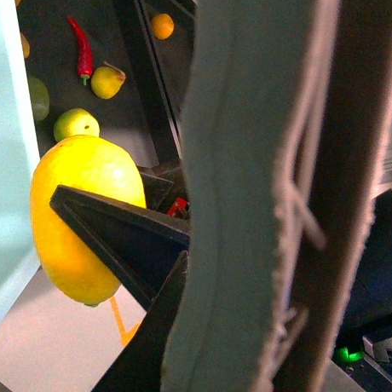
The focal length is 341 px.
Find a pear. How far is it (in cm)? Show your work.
Position in the image: (106, 80)
Opposite edges: (99, 98), (114, 67)
Apparent span = √((114 − 99)² + (98 − 67)²) = 34 px
Actual span ≈ 7.6 cm
Distance from the camera = focal length × actual span / apparent span = 341 × 7.6 / 34 = 76.2 cm
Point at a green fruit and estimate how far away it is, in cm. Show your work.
Position in the image: (75, 123)
Opposite edges: (53, 126), (97, 121)
Apparent span = √((97 − 53)² + (126 − 121)²) = 44 px
Actual span ≈ 8.3 cm
Distance from the camera = focal length × actual span / apparent span = 341 × 8.3 / 44 = 64.3 cm
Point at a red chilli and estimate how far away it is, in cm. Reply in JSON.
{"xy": [81, 47], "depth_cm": 75.4}
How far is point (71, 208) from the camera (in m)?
0.13
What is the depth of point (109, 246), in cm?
11.9
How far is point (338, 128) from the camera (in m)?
0.06
